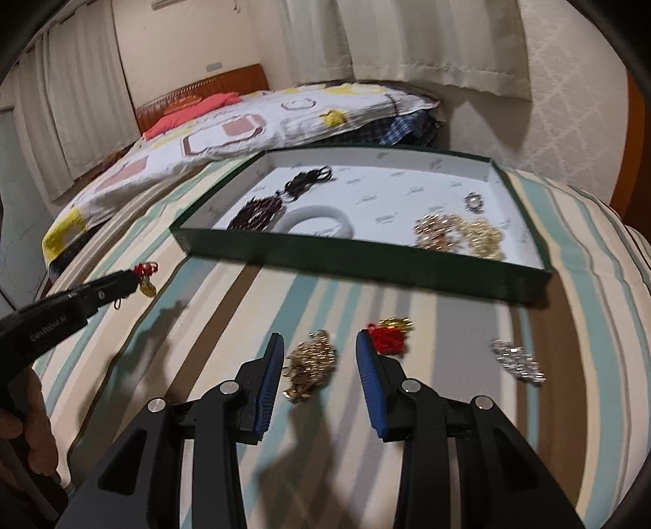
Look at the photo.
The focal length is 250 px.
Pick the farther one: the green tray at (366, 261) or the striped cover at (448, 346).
In terms of distance to the camera, between the green tray at (366, 261) and the striped cover at (448, 346) the larger belongs to the green tray.
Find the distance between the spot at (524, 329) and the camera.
The distance from the camera to the spot at (524, 329) is 12.2cm.
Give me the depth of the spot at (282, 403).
In this image, the depth of the spot at (282, 403) is roughly 12.4cm.
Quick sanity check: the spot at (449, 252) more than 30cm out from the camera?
no
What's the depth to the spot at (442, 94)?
The range from the camera to the spot at (442, 94) is 66.5cm.
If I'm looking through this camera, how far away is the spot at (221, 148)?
The depth at the spot at (221, 148) is 56.6cm.
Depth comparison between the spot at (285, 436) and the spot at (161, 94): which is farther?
Of the spot at (285, 436) and the spot at (161, 94), the one farther from the camera is the spot at (161, 94).
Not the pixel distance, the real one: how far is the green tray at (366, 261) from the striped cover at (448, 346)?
The estimated distance from the striped cover at (448, 346) to the green tray at (366, 261) is 7.6cm.
